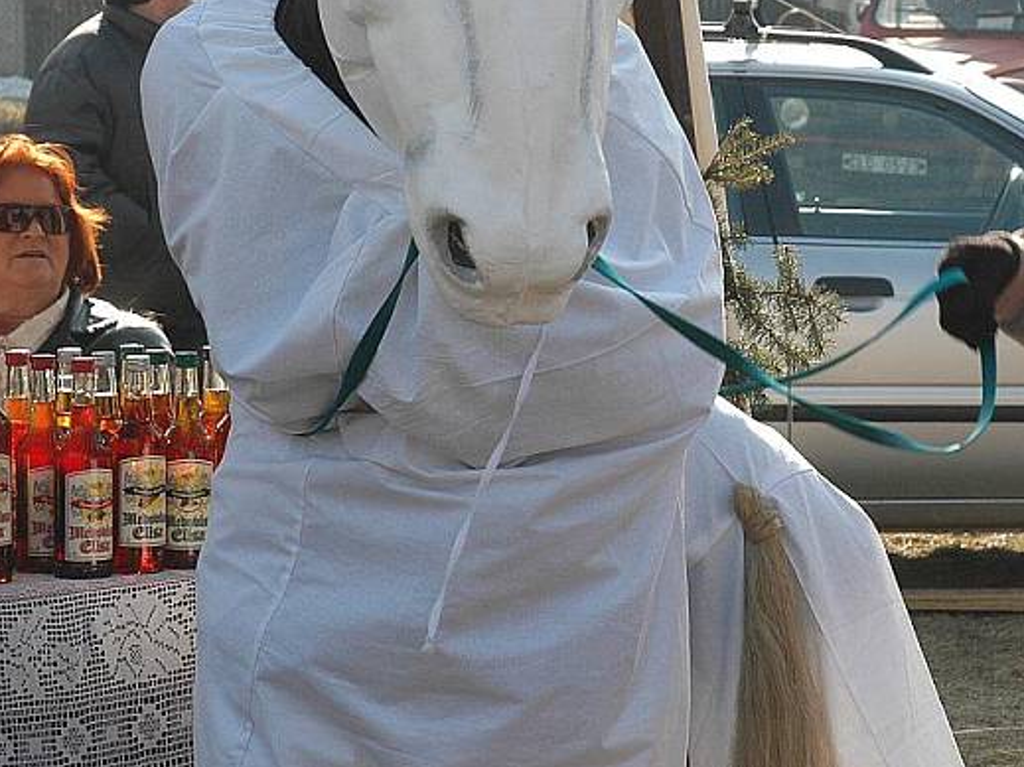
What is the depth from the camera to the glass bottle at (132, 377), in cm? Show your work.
Edge pixels: (135, 343), (134, 400)
Physical span across the line of sight ≈ 10.3 cm
Span in pixels = √((135 - 134)² + (400 - 343)²) = 57 px
Focal length ≈ 2270 px
Distance = focal length · physical span / span in pixels = 2270 · 10.3 / 57 = 410.2 cm
